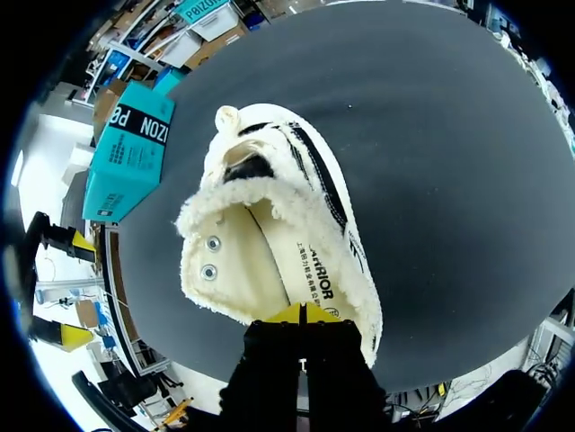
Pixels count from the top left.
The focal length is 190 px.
[INFO] nearest pick (the point at x=223, y=254, the point at x=379, y=355): The point at x=223, y=254.
[INFO] nearest pick (the point at x=390, y=132, the point at x=249, y=336): The point at x=249, y=336.
[INFO] nearest pick (the point at x=385, y=140, the point at x=313, y=319): The point at x=313, y=319.
[INFO] the point at x=439, y=243 depth value: 13 cm.
[INFO] spatial distance the point at x=223, y=254 to the point at x=390, y=132: 18 cm.
